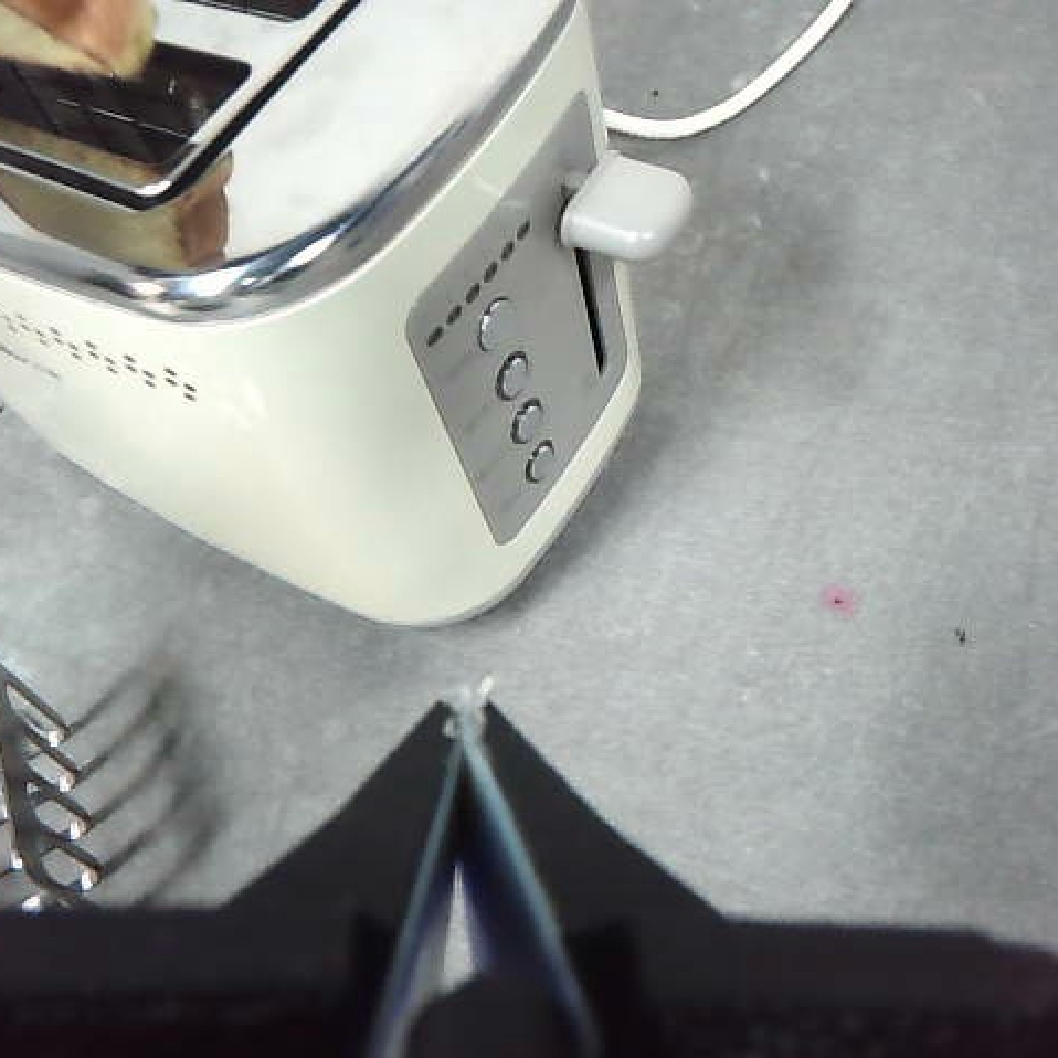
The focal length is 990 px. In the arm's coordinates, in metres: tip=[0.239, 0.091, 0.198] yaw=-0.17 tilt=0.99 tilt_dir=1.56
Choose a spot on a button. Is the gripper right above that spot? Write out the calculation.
Button: pixel (515, 369)
Going straight down, the gripper lands at: (621, 983)
Error right in the picture ≈ -0.008 m
Error up in the picture ≈ 0.137 m
Picture right, in the arm's axes = (cos(yaw), sin(yaw)) = (cos(-0.17), sin(-0.17)) = (0.986, -0.169)
Picture up, in the arm's axes = (-sin(yaw), cos(yaw)) = (0.169, 0.986)
Move = error right · picture right + error up · picture up = -0.008 · (0.986, -0.169) + 0.137 · (0.169, 0.986) = (0.015, 0.136) m
New position = tip + move = (0.239, 0.091) + (0.015, 0.136) = (0.254, 0.227) m
Distance to move = √(0.015² + 0.136²) = 0.137 m
Lined up (within 0.02 m)? 0.137 ≥ 0.02, so no
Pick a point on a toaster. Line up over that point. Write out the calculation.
Toaster: pixel (294, 277)
Going straight down, the gripper lands at: (621, 983)
Error right in the picture ≈ -0.043 m
Error up in the picture ≈ 0.106 m
Picture right, in the arm's axes = (cos(yaw), sin(yaw)) = (cos(-0.17), sin(-0.17)) = (0.986, -0.169)
Picture up, in the arm's axes = (-sin(yaw), cos(yaw)) = (0.169, 0.986)
Move = error right · picture right + error up · picture up = -0.043 · (0.986, -0.169) + 0.106 · (0.169, 0.986) = (-0.024, 0.112) m
New position = tip + move = (0.239, 0.091) + (-0.024, 0.112) = (0.215, 0.203) m
Distance to move = √((-0.024)² + 0.112²) = 0.115 m
Lined up before the move (within 0.02 m)? 0.115 ≥ 0.02, so no
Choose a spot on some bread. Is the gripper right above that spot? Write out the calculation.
Bread: pixel (69, 34)
Going straight down, the gripper lands at: (621, 983)
Error right in the picture ≈ -0.079 m
Error up in the picture ≈ 0.139 m
Picture right, in the arm's axes = (cos(yaw), sin(yaw)) = (cos(-0.17), sin(-0.17)) = (0.986, -0.169)
Picture up, in the arm's axes = (-sin(yaw), cos(yaw)) = (0.169, 0.986)
Move = error right · picture right + error up · picture up = -0.079 · (0.986, -0.169) + 0.139 · (0.169, 0.986) = (-0.054, 0.150) m
New position = tip + move = (0.239, 0.091) + (-0.054, 0.150) = (0.185, 0.241) m
Distance to move = √((-0.054)² + 0.150²) = 0.159 m
Lined up (within 0.02 m)? 0.159 ≥ 0.02, so no
